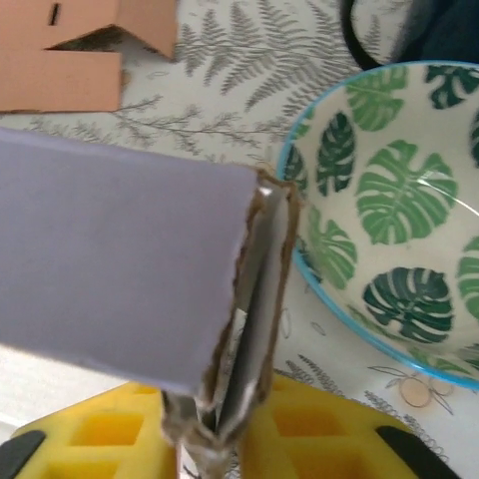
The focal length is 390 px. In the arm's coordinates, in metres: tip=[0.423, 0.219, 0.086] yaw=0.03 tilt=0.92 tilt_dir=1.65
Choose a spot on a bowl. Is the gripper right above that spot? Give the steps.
Bowl: at (400, 230)
Where the gripper would land: (208, 387)
Error right in the image: about 0.083 m
Error up in the image: about 0.069 m
Image right, in the arm's axes = (cos(yaw), sin(yaw)) = (cos(0.03), sin(0.03)) = (1.000, 0.030)
Image up, in the arm's axes = (-sin(yaw), cos(yaw)) = (-0.030, 1.000)
Move = error right * image right + error up * image up = 0.083 * (1.000, 0.030) + 0.069 * (-0.030, 1.000) = (0.081, 0.071) m
Target = tip + move = (0.423, 0.219) + (0.081, 0.071) = (0.504, 0.290) m
Distance to move = sqrt(0.081^2 + 0.071^2) = 0.108 m
Lined up (within 0.02 m)? 0.108 >= 0.02, so no
